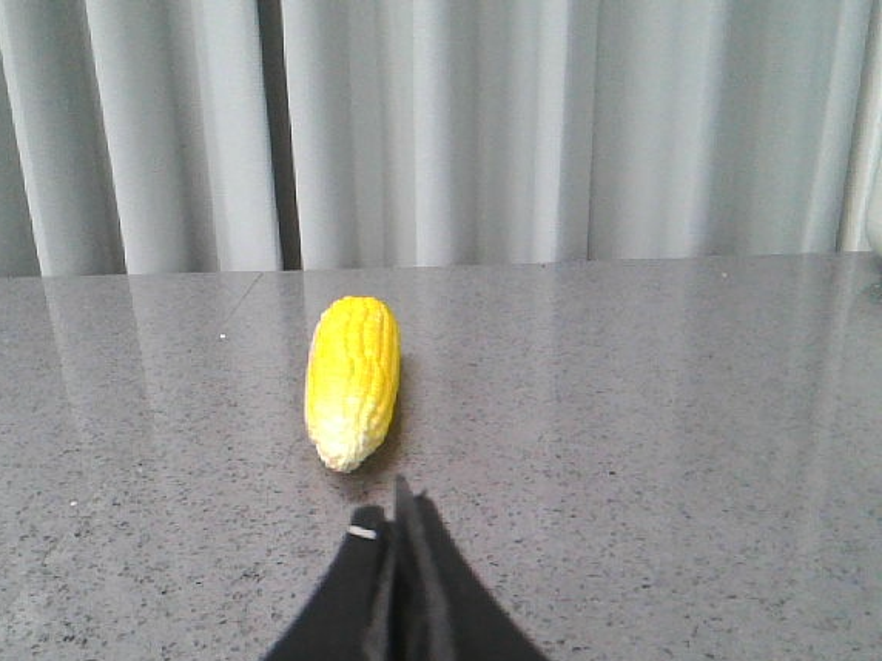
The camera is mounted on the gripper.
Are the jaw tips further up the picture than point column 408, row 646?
yes
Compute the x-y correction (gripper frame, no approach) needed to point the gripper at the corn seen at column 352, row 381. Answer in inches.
0.8 left; 2.7 down
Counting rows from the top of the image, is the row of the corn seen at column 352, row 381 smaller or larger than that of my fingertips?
smaller
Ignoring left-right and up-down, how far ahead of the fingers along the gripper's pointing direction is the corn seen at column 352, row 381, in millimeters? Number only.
235
